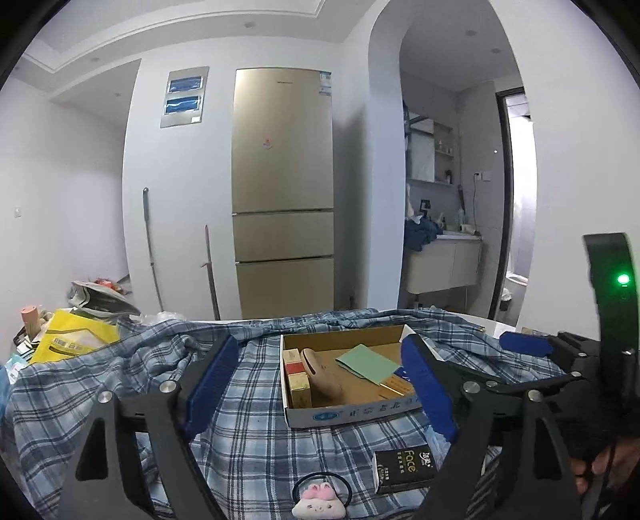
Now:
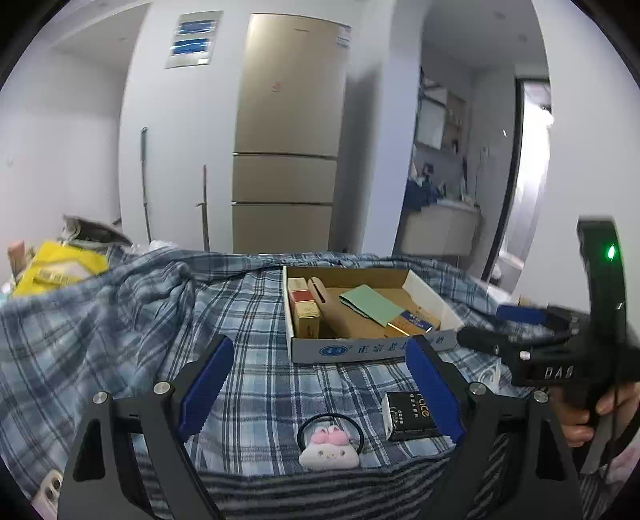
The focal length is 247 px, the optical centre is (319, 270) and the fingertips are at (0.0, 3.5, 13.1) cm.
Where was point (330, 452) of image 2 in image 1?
[318, 505]
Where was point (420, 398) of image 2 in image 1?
[407, 455]
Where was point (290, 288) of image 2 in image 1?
[285, 359]
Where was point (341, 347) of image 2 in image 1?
[332, 413]
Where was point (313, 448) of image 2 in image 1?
[303, 502]
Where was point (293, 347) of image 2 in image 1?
[288, 415]
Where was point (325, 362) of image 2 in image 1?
[320, 426]
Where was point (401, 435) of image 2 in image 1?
[387, 489]
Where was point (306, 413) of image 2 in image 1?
[301, 472]
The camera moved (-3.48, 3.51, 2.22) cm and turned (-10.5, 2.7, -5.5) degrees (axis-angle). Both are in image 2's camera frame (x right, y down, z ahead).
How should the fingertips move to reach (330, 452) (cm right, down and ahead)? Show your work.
Match in image 1: (318, 505)
Lens distortion: too large to triangulate
Depth ≈ 15.1 cm
Right of the camera ≈ 0.9 cm
Down from the camera ≈ 14.0 cm
Offset = (right, down, depth) - fingertips = (0.9, 14.0, 15.1) - (0.0, 3.5, 13.1) = (0.9, 10.5, 2.0) cm
Between the fingers? no
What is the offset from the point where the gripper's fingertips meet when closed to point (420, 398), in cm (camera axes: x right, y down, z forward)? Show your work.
Match in image 1: (407, 455)
Lens distortion: large, but it has little effect on this depth
Without the rotation = (407, 455) rotated by (10.5, -2.7, 5.5) degrees = (372, 396)
Parallax in x = 372 - 420 = -48 px
Pixels from centre = 372 - 319 = 53 px
Depth = (focal length × move right - pixels from centre × move ahead) / parallax = (247 × (-3.48) - 53 × 2.22) / (-48) = (-859.56 - 117.66) / (-48) = -977.22 / (-48) = 20.4 cm
Right of the camera ≈ 9.9 cm
Down from the camera ≈ 12.6 cm
Offset = (right, down, depth) - fingertips = (9.9, 12.6, 20.4) - (0.0, 3.5, 13.1) = (9.9, 9.1, 7.3) cm
Between the fingers? no
